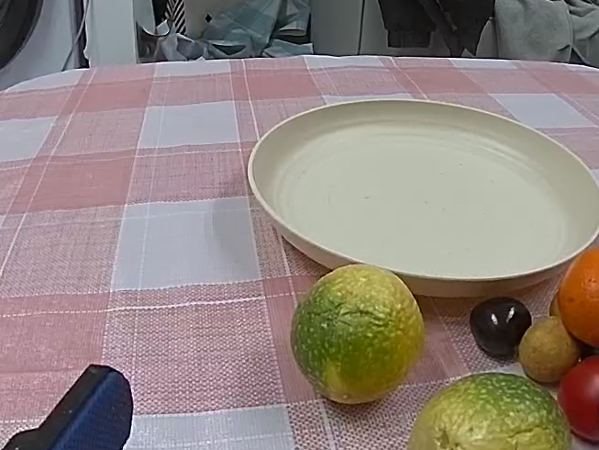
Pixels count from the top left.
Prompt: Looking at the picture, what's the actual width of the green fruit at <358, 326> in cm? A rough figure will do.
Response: about 5 cm

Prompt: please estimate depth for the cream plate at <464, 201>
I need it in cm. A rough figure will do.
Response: about 33 cm

